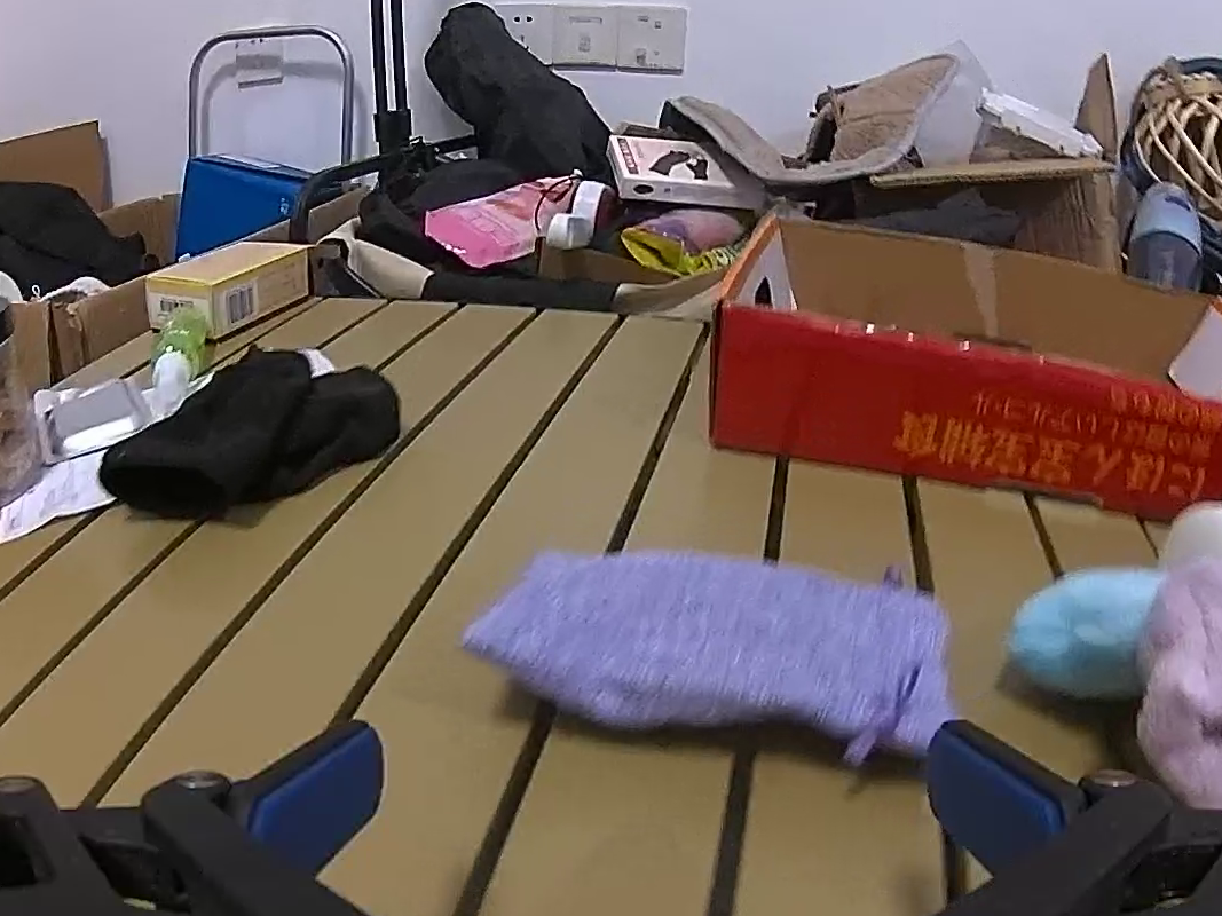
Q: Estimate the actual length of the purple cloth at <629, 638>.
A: Approximately 13.0 cm.
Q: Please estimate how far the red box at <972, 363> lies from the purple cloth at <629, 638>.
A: Straight line: 21.6 cm.
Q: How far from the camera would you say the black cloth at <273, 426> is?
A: The black cloth at <273, 426> sits about 34.7 cm away.
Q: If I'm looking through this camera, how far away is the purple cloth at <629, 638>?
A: The purple cloth at <629, 638> sits about 23.0 cm away.
